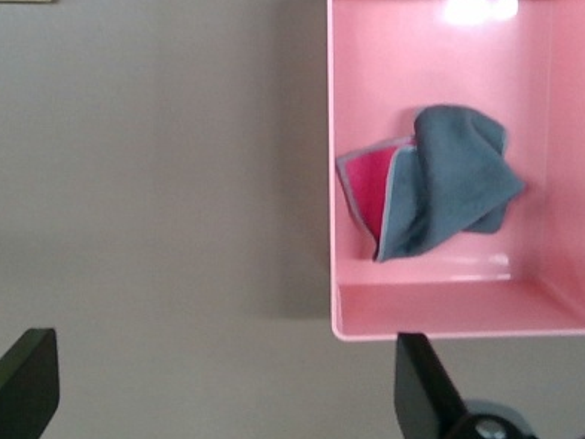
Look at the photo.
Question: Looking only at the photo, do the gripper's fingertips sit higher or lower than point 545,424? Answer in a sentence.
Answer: The gripper's fingertips are higher in the photo.

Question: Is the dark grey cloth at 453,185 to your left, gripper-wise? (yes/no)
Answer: no

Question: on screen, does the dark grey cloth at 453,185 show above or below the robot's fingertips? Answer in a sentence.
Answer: In the photo, the dark grey cloth at 453,185 is above the robot's fingertips.

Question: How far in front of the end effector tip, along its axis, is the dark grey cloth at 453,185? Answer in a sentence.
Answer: The forward distance from the fingertips along the gripper's pointing direction to the dark grey cloth at 453,185 is 380 mm.

